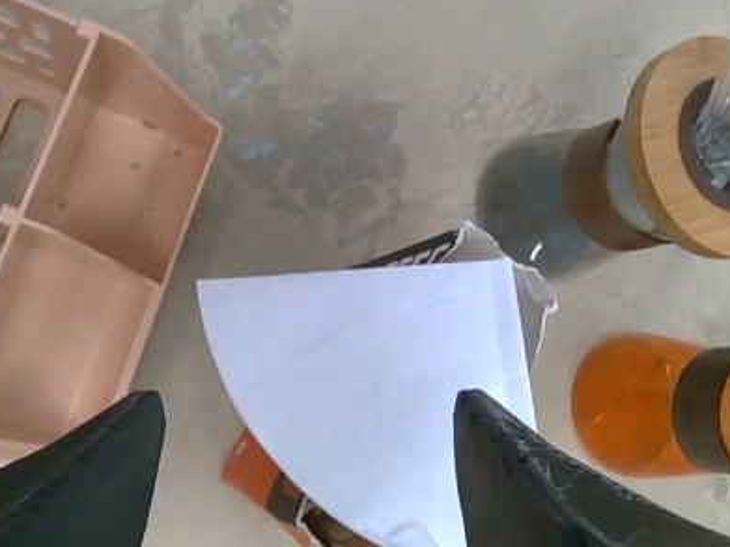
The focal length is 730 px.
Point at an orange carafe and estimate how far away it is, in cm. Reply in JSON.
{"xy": [626, 379], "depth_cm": 41.8}
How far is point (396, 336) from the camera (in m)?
0.261
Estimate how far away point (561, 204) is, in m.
0.378
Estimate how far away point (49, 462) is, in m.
0.101
